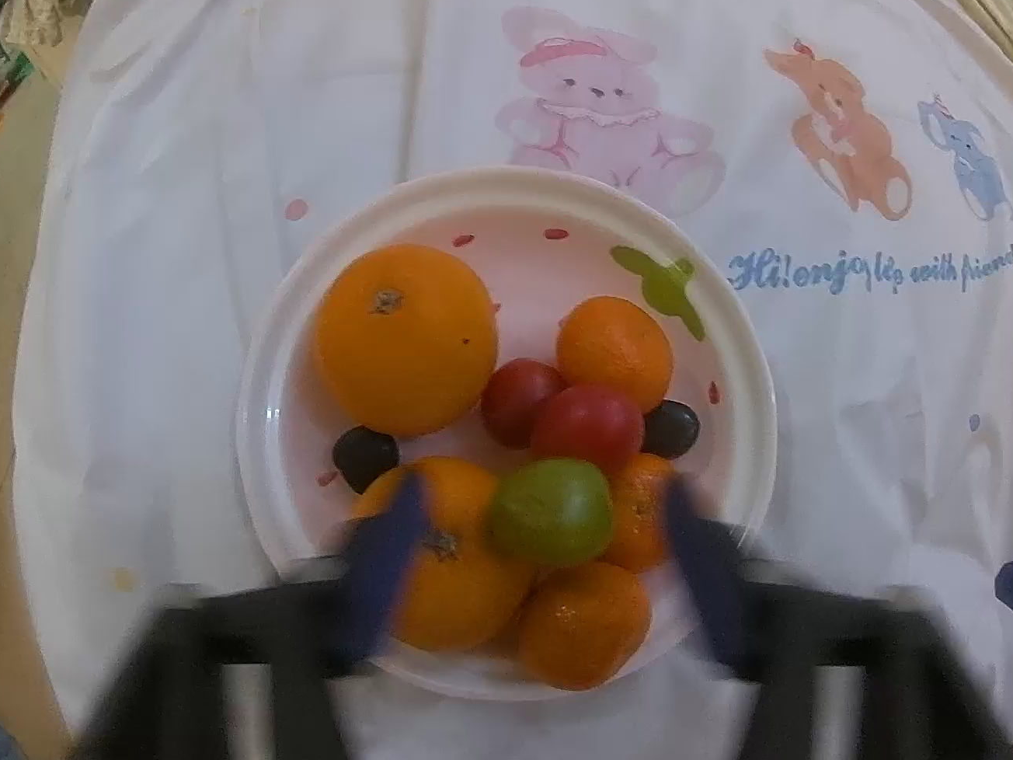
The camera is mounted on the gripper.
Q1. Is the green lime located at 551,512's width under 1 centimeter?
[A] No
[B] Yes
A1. A

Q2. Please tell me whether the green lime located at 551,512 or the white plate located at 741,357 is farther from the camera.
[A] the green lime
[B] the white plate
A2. B

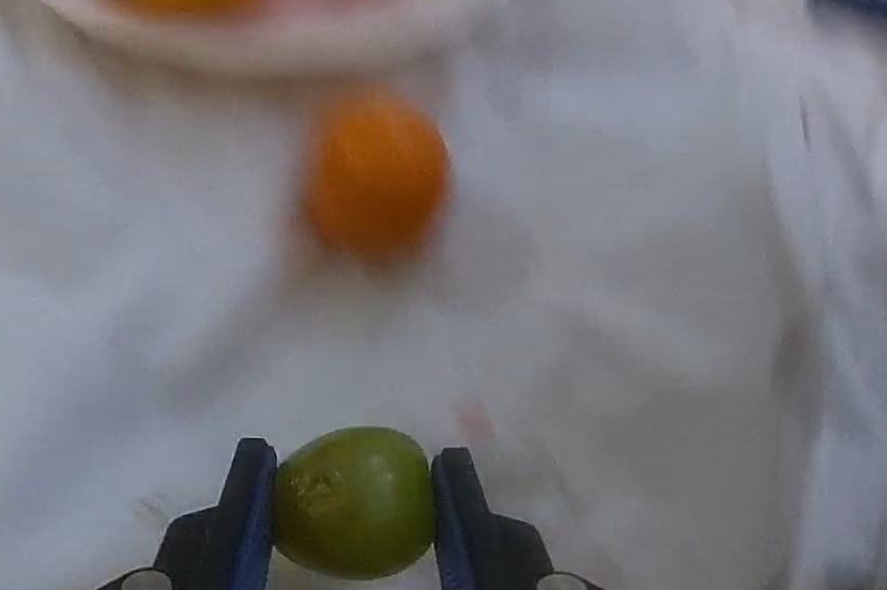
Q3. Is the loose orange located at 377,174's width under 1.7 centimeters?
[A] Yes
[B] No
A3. B

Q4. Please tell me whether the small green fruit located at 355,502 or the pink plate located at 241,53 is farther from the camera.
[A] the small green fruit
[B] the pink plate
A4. B

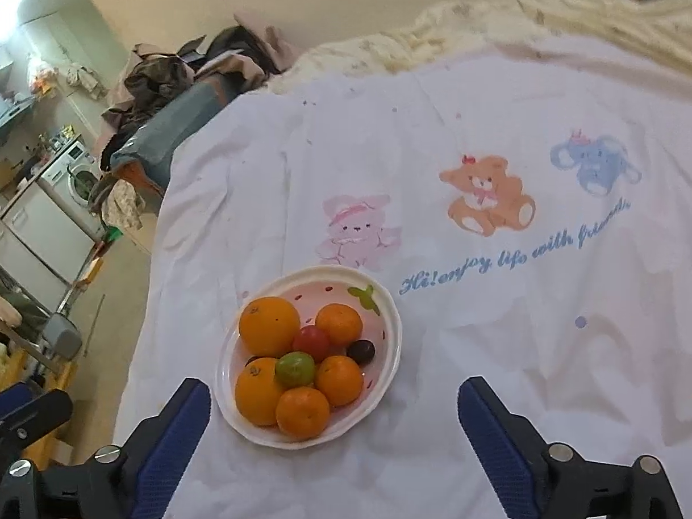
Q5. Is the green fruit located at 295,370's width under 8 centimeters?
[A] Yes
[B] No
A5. A

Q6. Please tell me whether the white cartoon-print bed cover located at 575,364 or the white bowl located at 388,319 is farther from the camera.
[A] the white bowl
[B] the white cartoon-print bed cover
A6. A

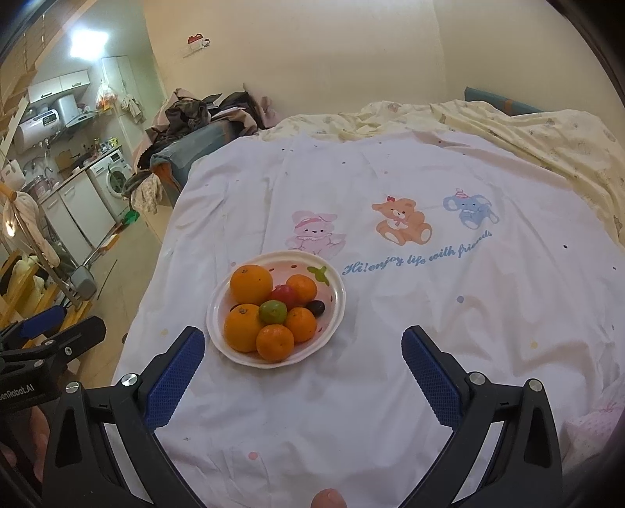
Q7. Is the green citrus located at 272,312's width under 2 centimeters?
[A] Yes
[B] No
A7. B

